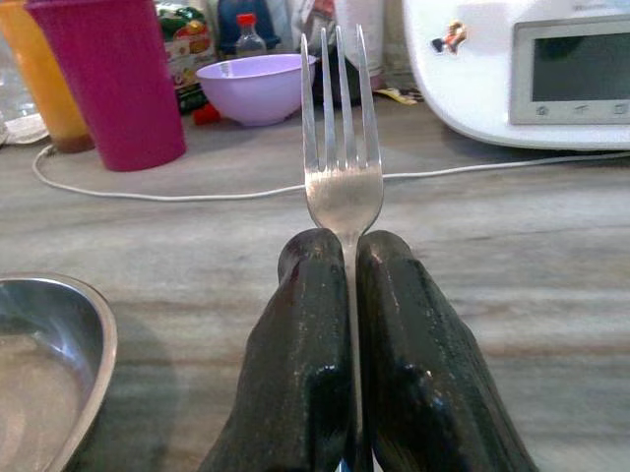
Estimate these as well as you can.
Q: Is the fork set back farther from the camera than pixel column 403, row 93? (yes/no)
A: No
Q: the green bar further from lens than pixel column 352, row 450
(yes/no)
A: Not visible
